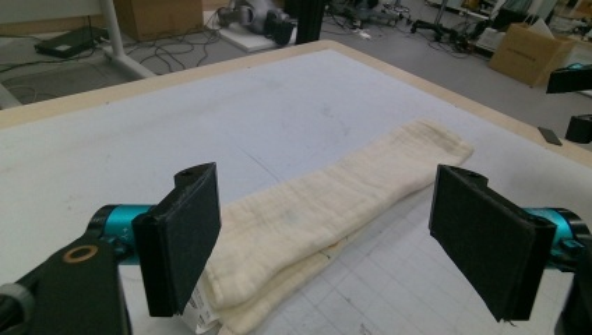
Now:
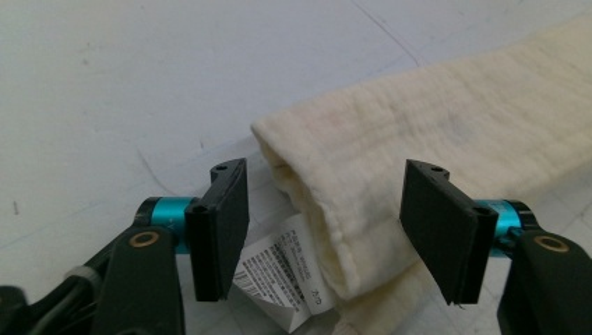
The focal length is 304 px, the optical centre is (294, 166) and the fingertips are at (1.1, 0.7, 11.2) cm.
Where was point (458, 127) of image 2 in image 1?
[290, 216]
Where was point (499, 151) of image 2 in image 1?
[309, 225]
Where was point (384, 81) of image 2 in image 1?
[248, 197]
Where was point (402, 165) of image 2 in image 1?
[258, 240]
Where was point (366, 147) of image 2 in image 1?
[237, 233]
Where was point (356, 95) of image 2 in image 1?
[231, 207]
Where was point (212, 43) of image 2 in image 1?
[152, 186]
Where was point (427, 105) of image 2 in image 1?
[273, 206]
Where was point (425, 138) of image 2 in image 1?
[272, 225]
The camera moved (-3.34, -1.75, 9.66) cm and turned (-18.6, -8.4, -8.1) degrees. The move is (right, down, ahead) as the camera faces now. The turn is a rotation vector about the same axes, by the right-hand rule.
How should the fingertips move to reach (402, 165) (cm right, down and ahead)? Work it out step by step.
Match in image 1: (258, 240)
Lens distortion: small
Corrected for the turn = (258, 240) rotated by (18.6, 8.4, 8.1) degrees = (300, 137)
Shift in x = 300 - 402 = -102 px
Pixels from centre = 300 - 294 = 6 px
Depth = (focal length * move right - pixels from centre * move ahead) / shift = (304 * (-3.34) - 6 * 9.66) / (-102) = (-1015.36 - 57.96) / (-102) = -1073.32 / (-102) = 10.5 cm
Right of the camera = (x - centre x) * depth / focal length = (402 - 294) * 10.5 / 304 = 3.7 cm
Down from the camera = (y - centre y) * depth / focal length = (165 - 166) * 10.5 / 304 = 0.0 cm
From the fingertips = (right, down, depth) - fingertips = (3.7, 0.0, 10.5) - (1.1, 0.7, 11.2) = (2.6, -0.7, -0.7) cm
Between the fingers? maybe
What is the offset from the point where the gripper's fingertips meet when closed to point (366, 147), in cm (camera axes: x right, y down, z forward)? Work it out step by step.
Match in image 1: (237, 233)
Lens distortion: small
Corrected for the turn = (237, 233) rotated by (18.6, 8.4, 8.1) degrees = (281, 128)
Shift in x = 281 - 366 = -85 px
Pixels from centre = 281 - 294 = -13 px
Depth = (focal length * move right - pixels from centre * move ahead) / shift = (304 * (-3.34) - (-13) * 9.66) / (-85) = (-1015.36 - (-125.58)) / (-85) = -889.78 / (-85) = 10.5 cm
Right of the camera = (x - centre x) * depth / focal length = (366 - 294) * 10.5 / 304 = 2.5 cm
Down from the camera = (y - centre y) * depth / focal length = (147 - 166) * 10.5 / 304 = -0.7 cm
From the fingertips = (right, down, depth) - fingertips = (2.5, -0.7, 10.5) - (1.1, 0.7, 11.2) = (1.4, -1.4, -0.7) cm
Between the fingers? maybe
